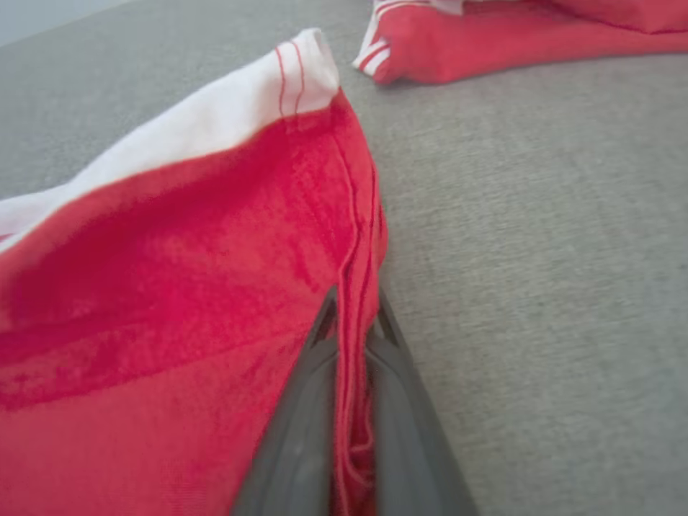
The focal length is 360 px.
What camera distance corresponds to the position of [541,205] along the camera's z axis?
4.75 inches

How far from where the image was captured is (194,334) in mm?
117

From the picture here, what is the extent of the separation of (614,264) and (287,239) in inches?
4.19

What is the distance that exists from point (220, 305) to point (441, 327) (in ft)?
0.24

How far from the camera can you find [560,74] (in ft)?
0.49

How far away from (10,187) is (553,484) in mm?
248

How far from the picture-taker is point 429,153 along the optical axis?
0.455ft

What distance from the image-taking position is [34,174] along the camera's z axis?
174 mm

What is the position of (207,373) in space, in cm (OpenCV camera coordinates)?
(-4.2, 3.6, 11.0)

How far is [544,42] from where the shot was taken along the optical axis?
147mm

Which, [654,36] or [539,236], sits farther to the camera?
[654,36]

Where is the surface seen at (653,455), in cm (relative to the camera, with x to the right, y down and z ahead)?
(8.1, 5.2, 8.1)

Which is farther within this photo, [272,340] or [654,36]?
[654,36]

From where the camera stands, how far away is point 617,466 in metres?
0.08

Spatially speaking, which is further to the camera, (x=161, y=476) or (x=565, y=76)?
(x=565, y=76)

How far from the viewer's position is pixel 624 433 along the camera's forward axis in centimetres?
8.5

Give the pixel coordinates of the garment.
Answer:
[159,300]

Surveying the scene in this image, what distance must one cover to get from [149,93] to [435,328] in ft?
0.61
